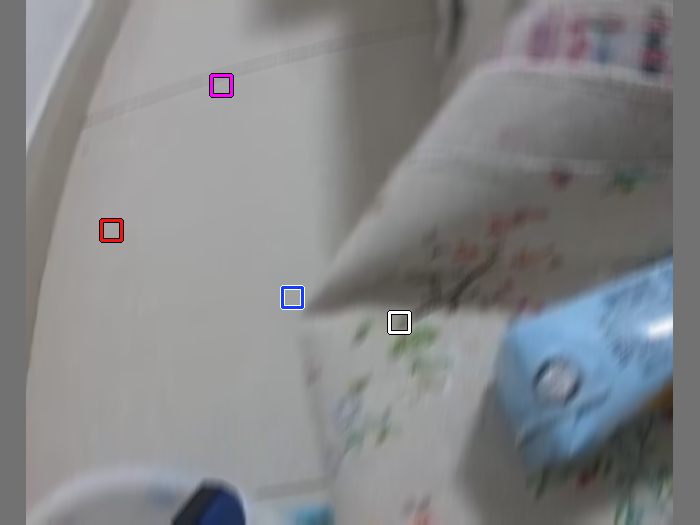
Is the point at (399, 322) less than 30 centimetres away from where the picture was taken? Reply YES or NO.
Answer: YES
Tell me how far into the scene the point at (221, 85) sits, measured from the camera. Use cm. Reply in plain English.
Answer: The camera is separated from the point at (221, 85) by 82.9 centimetres.
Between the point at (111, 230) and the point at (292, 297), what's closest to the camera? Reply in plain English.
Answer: In this photo, of the point at (111, 230) and the point at (292, 297), the one closer to the camera is the point at (292, 297).
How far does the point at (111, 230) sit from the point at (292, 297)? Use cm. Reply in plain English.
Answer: The distance separating the point at (292, 297) and the point at (111, 230) is roughly 28.9 centimetres.
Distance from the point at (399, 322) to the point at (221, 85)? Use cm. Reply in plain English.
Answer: A straight line from the point at (221, 85) to the point at (399, 322) would be 71.8 centimetres long.
